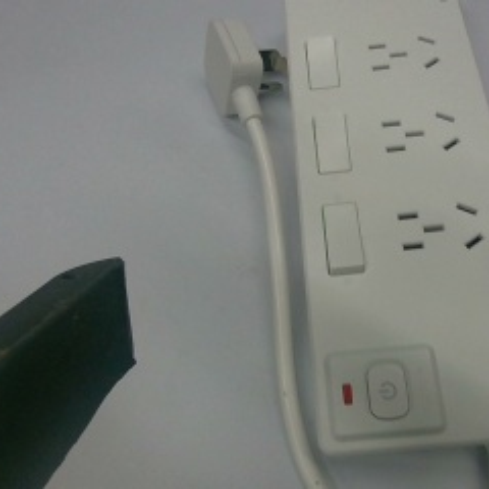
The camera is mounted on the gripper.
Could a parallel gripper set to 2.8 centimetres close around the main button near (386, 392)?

yes

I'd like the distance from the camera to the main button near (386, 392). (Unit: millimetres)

approximately 151 millimetres

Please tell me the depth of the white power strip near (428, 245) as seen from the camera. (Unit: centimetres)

approximately 16.9 centimetres

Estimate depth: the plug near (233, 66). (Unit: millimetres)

approximately 198 millimetres

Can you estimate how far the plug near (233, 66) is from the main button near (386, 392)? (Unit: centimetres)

approximately 15.1 centimetres

